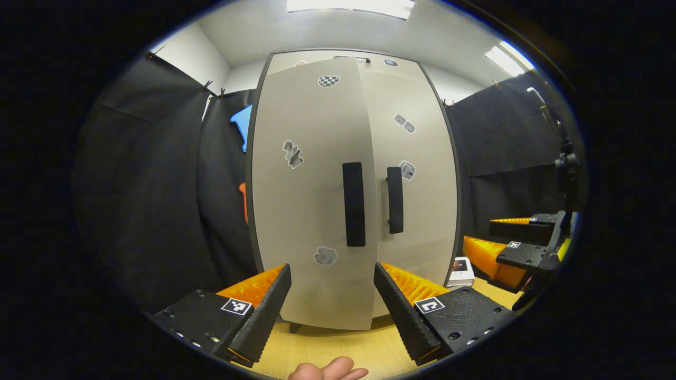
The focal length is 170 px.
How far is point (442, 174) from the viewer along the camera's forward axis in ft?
1.033

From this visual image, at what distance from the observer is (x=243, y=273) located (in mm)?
831

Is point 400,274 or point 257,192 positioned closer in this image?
point 400,274

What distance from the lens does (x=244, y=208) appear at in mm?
862

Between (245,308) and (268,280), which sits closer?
(245,308)

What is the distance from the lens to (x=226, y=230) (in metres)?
0.805

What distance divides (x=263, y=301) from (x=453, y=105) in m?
1.633

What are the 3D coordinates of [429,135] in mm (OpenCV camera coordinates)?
(202, -142, 312)

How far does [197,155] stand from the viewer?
0.725 m

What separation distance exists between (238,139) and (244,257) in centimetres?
82.6

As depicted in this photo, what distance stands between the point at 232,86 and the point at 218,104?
0.730 feet

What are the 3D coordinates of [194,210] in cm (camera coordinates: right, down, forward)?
(-78.9, 11.3, 68.5)

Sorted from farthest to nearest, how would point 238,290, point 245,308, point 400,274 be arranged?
point 400,274, point 238,290, point 245,308

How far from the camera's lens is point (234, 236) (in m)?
0.822

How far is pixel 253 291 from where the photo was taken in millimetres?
90

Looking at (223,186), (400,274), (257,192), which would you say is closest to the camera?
(400,274)

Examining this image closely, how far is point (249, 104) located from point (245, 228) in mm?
914

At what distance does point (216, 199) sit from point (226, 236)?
0.247 m

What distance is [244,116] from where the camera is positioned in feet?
2.854

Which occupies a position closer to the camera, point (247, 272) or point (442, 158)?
point (442, 158)

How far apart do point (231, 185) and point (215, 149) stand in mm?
282

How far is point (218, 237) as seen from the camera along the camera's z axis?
30.84 inches

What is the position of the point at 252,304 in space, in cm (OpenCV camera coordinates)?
(-5.2, 7.9, 7.3)
